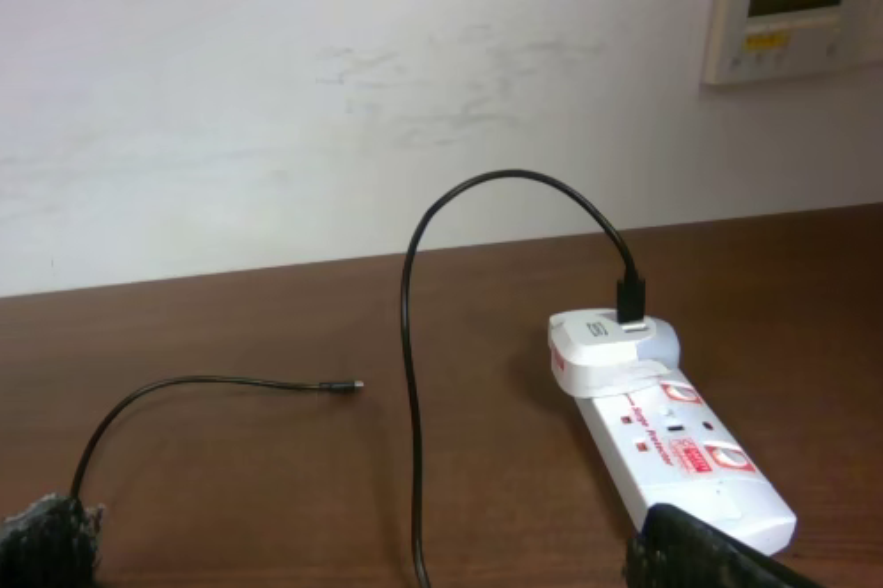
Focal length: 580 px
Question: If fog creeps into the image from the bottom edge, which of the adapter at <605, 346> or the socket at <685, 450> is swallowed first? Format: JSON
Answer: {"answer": "the socket"}

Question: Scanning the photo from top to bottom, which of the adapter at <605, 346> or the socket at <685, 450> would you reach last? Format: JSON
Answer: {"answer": "the socket"}

